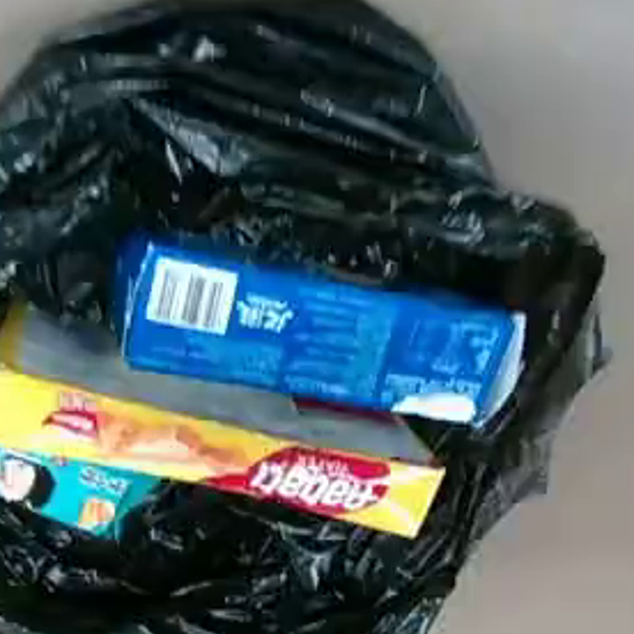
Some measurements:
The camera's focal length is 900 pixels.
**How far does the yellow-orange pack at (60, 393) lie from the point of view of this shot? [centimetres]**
35.2cm.

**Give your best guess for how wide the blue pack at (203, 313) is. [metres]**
0.054m.

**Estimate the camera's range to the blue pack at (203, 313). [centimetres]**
37.8cm.

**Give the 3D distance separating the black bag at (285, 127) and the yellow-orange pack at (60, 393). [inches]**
5.8in.

